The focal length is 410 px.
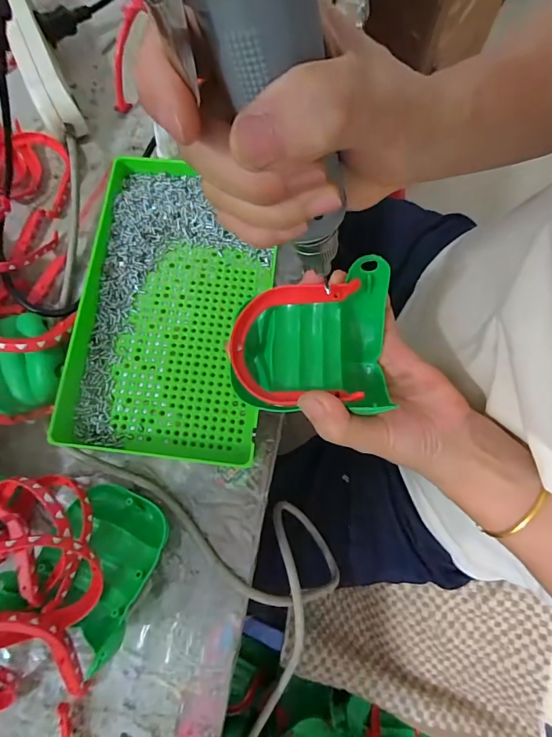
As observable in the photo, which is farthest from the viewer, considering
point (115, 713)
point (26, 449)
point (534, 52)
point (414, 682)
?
point (414, 682)

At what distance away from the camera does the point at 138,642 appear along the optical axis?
29.0 cm

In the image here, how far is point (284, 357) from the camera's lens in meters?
0.260

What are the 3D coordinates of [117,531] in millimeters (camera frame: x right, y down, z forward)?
(-113, 116, 290)

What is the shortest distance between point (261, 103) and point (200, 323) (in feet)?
0.769

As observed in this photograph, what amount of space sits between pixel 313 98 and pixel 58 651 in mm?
331

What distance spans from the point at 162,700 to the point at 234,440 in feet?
0.600

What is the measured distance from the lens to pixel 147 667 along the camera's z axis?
0.286 metres

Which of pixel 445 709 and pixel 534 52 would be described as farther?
pixel 445 709

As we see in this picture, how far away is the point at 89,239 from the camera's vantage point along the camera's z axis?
375 millimetres

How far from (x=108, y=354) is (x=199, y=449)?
108 millimetres

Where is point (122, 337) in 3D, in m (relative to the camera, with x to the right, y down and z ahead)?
(-0.127, -0.025, 0.335)

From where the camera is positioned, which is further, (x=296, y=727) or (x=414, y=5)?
(x=414, y=5)

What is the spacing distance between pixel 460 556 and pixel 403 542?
0.056 metres

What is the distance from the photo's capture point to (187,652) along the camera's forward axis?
288 millimetres

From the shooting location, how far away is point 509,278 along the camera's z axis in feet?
0.994

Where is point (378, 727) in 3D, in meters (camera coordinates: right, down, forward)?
(0.143, 0.500, 0.565)

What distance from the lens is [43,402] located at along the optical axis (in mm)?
312

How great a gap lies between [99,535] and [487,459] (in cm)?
27.0

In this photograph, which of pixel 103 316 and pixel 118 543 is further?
pixel 103 316

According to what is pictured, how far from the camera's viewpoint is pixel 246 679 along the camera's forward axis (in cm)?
62.0

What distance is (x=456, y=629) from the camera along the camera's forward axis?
19.53 inches

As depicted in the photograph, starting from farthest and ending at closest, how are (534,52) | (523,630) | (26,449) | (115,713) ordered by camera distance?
(523,630)
(26,449)
(115,713)
(534,52)
